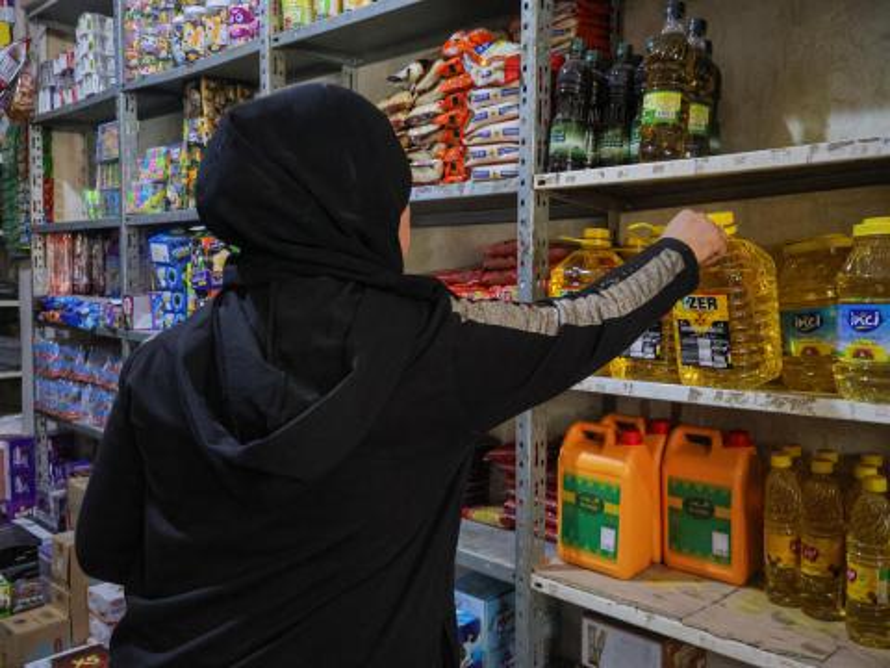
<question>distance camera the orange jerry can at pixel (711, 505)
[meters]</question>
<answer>~2.194 meters</answer>
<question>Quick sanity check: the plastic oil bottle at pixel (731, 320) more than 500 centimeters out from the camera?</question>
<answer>no</answer>
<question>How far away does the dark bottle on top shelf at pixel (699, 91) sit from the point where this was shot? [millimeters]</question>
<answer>~2187 millimeters</answer>
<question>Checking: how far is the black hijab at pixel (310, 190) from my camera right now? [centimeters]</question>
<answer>~164.2 centimeters</answer>
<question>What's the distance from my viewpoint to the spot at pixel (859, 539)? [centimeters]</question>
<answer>~199.2 centimeters</answer>
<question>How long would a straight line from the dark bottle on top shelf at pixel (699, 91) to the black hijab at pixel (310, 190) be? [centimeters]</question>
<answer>~89.1 centimeters</answer>
